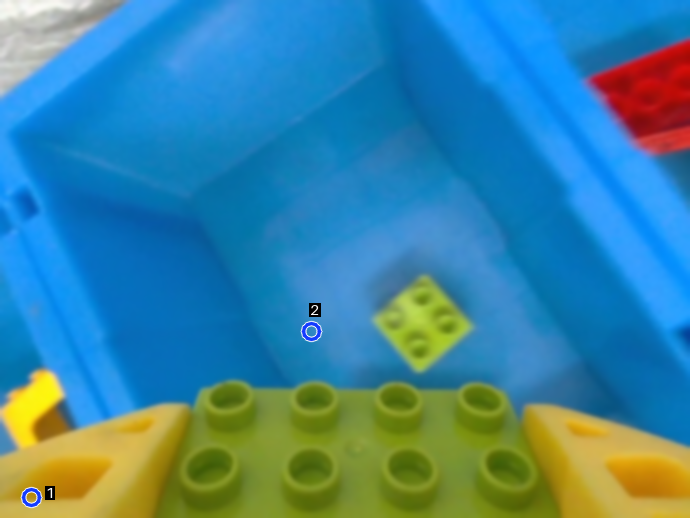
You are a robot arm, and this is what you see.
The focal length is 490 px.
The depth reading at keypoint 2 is twenty-four centimetres.
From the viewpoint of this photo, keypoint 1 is six centimetres away.
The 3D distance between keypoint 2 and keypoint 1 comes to eighteen centimetres.
